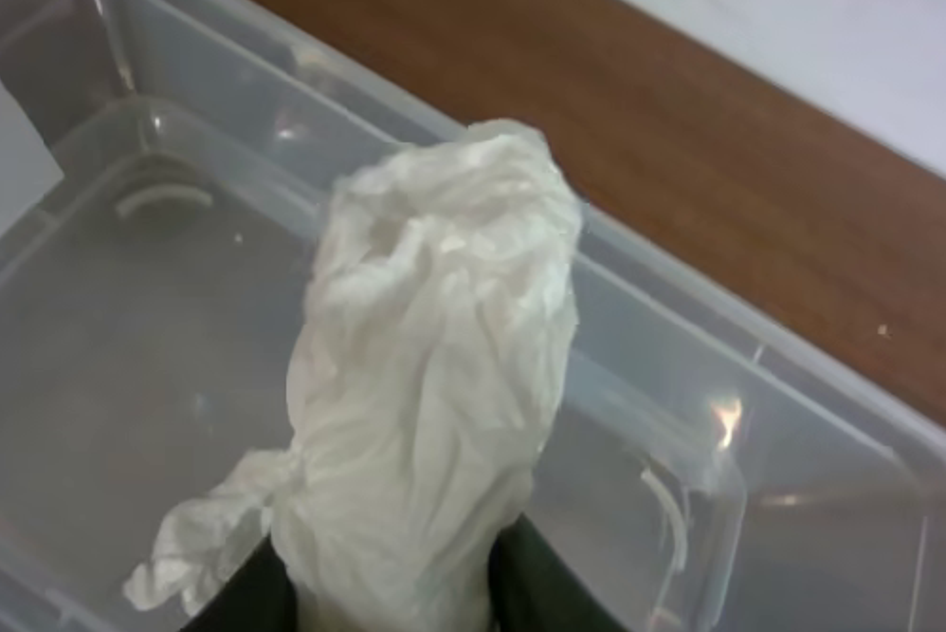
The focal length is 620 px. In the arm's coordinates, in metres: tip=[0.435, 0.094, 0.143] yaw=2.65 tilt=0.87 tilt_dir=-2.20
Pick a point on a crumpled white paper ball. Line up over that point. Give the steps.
Crumpled white paper ball: at (436, 359)
Where the gripper would land: (402, 521)
Gap right in the image ≈ 0.001 m
Gap up in the image ≈ 0.019 m
Image right, in the arm's axes = (cos(yaw), sin(yaw)) = (cos(2.65), sin(2.65)) = (-0.882, 0.472)
Image up, in the arm's axes = (-sin(yaw), cos(yaw)) = (-0.472, -0.882)
Move = gap right * image right + gap up * image up = 0.001 * (-0.882, 0.472) + 0.019 * (-0.472, -0.882) = (-0.010, -0.016) m
Target = tip + move = (0.435, 0.094) + (-0.010, -0.016) = (0.425, 0.078) m
Distance to move = sqrt((-0.010)^2 + (-0.016)^2) = 0.019 m
Lined up before moving (within 0.02 m)? 0.019 < 0.02, so yes
